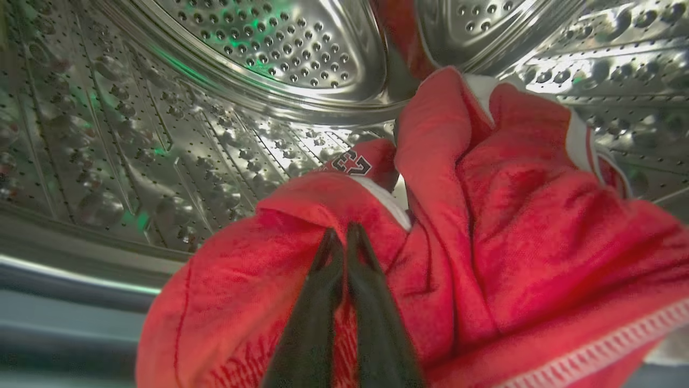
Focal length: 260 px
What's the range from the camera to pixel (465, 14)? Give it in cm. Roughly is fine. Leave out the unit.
25
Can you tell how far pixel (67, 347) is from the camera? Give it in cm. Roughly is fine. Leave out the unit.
9
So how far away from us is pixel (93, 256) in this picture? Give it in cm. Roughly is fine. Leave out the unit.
11
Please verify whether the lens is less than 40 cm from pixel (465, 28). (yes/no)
Yes.
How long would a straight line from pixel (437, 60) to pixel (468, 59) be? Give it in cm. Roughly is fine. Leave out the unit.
3
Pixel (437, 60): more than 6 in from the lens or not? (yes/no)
Yes.
